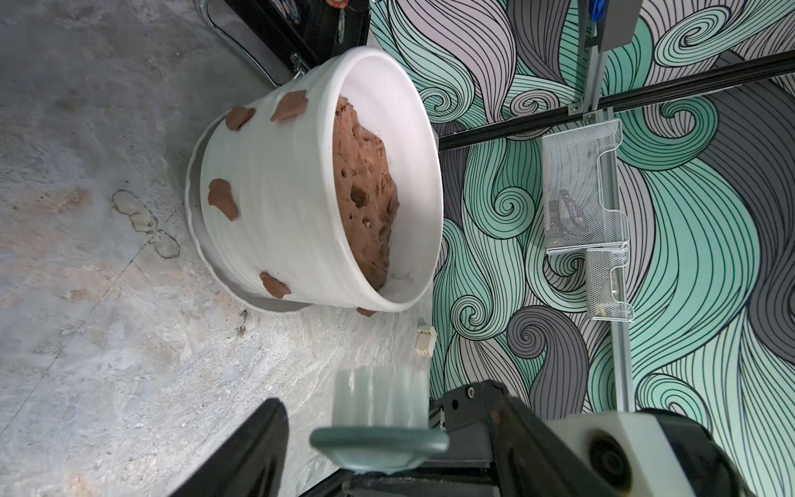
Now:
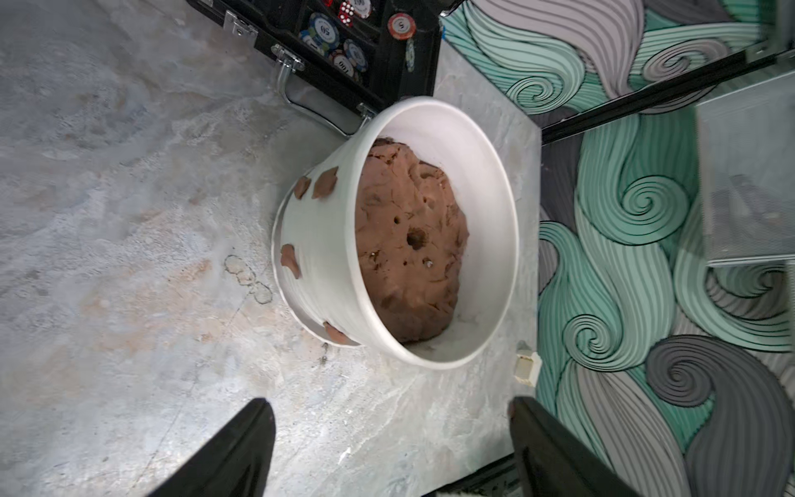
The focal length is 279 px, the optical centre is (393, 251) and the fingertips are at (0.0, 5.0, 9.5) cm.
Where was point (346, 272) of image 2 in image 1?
[320, 199]
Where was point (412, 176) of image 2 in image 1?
[355, 135]
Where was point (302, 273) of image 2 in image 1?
[240, 213]
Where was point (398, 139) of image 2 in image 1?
[345, 94]
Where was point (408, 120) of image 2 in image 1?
[361, 74]
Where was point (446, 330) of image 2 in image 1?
[384, 286]
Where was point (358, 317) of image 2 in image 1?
[328, 254]
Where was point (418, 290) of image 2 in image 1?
[361, 247]
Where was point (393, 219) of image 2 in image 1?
[341, 171]
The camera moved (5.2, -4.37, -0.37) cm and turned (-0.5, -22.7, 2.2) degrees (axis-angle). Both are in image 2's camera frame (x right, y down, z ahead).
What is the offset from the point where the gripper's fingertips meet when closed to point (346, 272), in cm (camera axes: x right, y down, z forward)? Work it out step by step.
Same point in image 1: (320, 199)
Lens distortion: small
With the camera's turn undone = (320, 199) rotated by (0.5, 22.7, -2.2) degrees = (430, 198)
Parallax in x = 430 - 346 = 84 px
Pixels from centre = 430 - 393 = 37 px
Depth = (focal length · move right - pixels from centre · move ahead) / parallax = (279 · 5.2 - 37 · (-0.37)) / 84 = (1450.8 - (-13.69)) / 84 = 1464.49 / 84 = 17.4 cm
Right of the camera = (x - centre x) · depth / focal length = (346 - 393) · 17.4 / 279 = -2.9 cm
Down from the camera = (y - centre y) · depth / focal length = (272 - 251) · 17.4 / 279 = 1.3 cm
Offset = (right, down, depth) - fingertips = (-2.9, 1.3, 17.4) - (0.0, 5.0, 9.5) = (-2.9, -3.7, 7.9) cm
Would closing now pinch that exact spot? no
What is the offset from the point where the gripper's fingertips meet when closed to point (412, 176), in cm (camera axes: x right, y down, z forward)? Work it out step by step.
Same point in image 1: (355, 135)
Lens distortion: small
With the camera's turn undone = (355, 135) rotated by (0.5, 22.7, -2.2) degrees = (463, 129)
Parallax in x = 463 - 412 = 51 px
Pixels from centre = 463 - 393 = 70 px
Depth = (focal length · move right - pixels from centre · move ahead) / parallax = (279 · 5.2 - 70 · (-0.37)) / 51 = (1450.8 - (-25.9)) / 51 = 1476.7 / 51 = 29.0 cm
Right of the camera ≈ 2.0 cm
Down from the camera ≈ -7.4 cm
Offset = (right, down, depth) - fingertips = (2.0, -7.4, 29.0) - (0.0, 5.0, 9.5) = (2.0, -12.4, 19.5) cm
Would closing now pinch that exact spot? no
